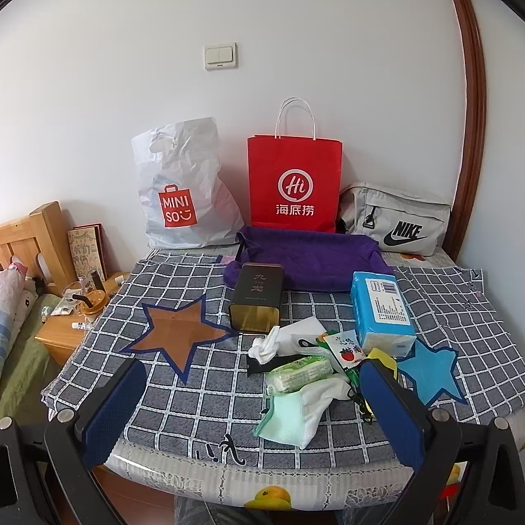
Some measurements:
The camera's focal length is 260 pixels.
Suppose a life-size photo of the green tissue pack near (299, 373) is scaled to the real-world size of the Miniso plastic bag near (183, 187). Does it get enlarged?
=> yes
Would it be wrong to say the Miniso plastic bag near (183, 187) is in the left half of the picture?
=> no
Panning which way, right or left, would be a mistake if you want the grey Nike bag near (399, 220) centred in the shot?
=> left
